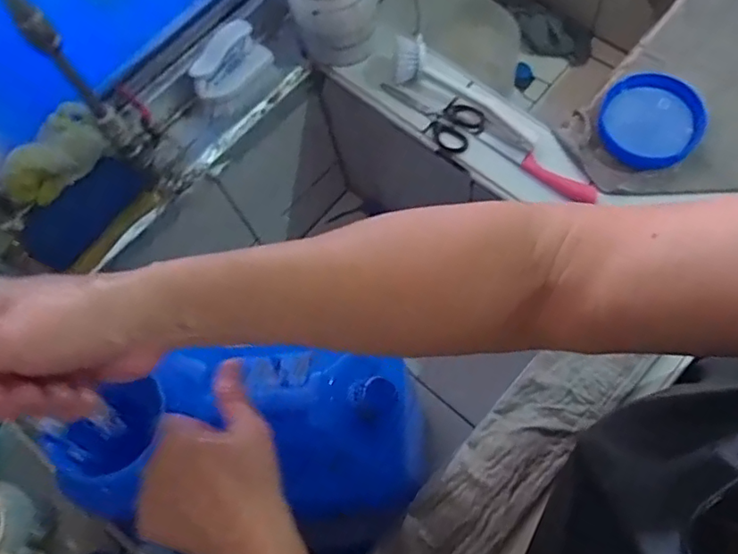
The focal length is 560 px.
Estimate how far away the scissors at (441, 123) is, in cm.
71.6
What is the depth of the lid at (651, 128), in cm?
68.9
